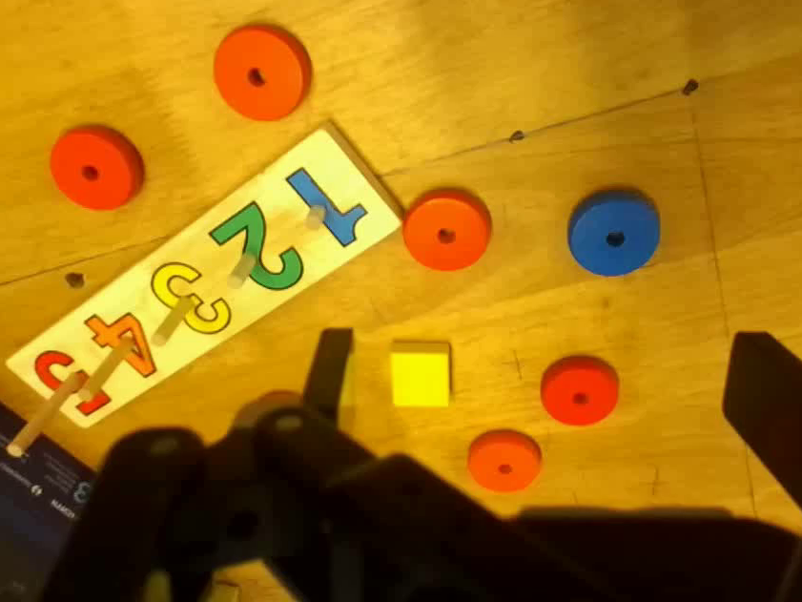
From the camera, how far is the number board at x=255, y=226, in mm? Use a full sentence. The estimated depth of the number board at x=255, y=226 from the camera is 305 mm.
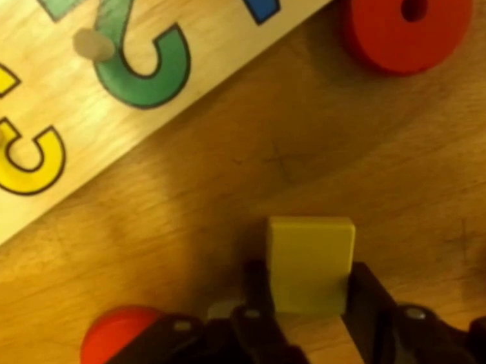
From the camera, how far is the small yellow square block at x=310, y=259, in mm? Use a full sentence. The estimated depth of the small yellow square block at x=310, y=259 from the camera is 154 mm.
